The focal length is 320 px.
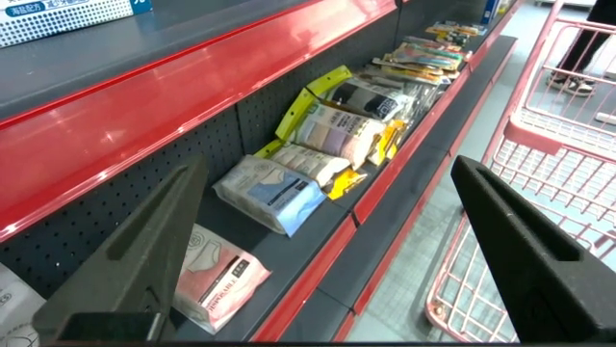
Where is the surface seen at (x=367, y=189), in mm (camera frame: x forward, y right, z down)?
(692, 130, 24)

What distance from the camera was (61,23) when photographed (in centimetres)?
19.4

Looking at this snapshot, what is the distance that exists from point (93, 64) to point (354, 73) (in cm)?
90.5

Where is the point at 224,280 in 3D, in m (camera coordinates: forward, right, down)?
(0.497, -0.130, 0.159)

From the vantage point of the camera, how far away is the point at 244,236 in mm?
601

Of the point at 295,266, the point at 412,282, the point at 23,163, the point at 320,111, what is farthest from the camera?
the point at 412,282

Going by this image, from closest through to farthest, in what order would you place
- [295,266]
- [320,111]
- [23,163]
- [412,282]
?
[23,163] < [295,266] < [320,111] < [412,282]

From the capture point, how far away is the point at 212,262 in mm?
518

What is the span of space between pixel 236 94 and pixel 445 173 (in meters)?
1.404

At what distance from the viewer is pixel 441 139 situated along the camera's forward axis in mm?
1456

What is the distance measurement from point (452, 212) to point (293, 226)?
941 millimetres

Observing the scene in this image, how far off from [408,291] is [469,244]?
1.074 ft

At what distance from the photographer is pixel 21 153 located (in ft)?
0.446

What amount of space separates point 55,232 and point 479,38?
152.1 cm

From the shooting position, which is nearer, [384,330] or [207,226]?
[207,226]

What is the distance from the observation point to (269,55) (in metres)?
0.227

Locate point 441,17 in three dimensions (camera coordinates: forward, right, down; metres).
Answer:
(1.502, 0.638, -0.767)

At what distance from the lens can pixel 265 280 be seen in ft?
1.748

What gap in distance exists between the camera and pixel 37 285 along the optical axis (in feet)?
1.633

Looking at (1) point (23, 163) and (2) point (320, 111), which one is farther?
(2) point (320, 111)

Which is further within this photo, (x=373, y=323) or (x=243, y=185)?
(x=373, y=323)

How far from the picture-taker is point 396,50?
3.825 feet

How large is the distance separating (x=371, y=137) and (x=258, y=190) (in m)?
0.284
